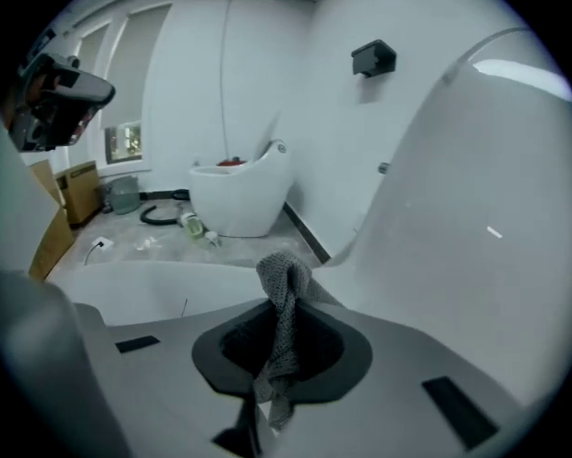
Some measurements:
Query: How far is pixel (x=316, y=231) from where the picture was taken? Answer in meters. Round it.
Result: Depth: 0.97 meters.
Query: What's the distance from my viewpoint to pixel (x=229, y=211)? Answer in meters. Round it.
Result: Depth: 0.83 meters.
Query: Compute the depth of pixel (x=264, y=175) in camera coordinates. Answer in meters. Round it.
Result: The depth is 0.75 meters.
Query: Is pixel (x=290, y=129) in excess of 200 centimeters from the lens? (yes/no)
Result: No
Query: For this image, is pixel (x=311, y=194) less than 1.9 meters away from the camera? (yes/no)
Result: Yes
